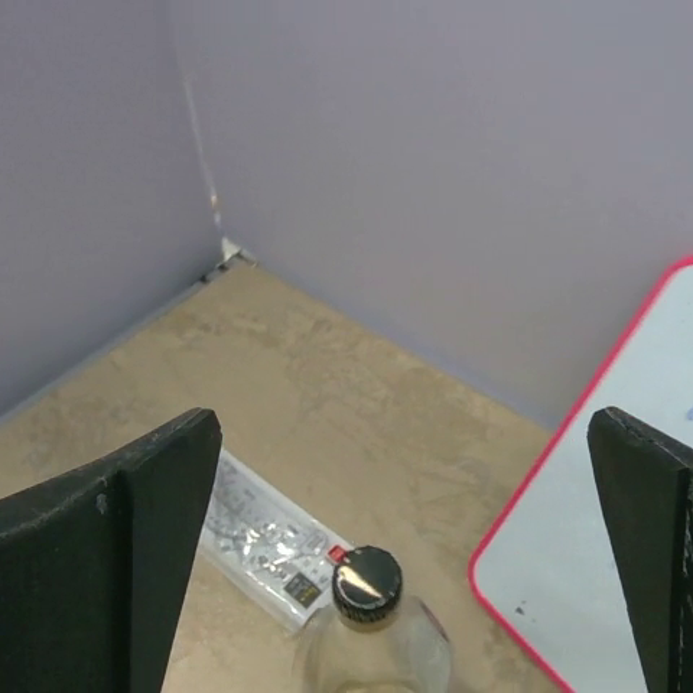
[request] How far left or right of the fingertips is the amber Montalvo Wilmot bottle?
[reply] left by 1.4 cm
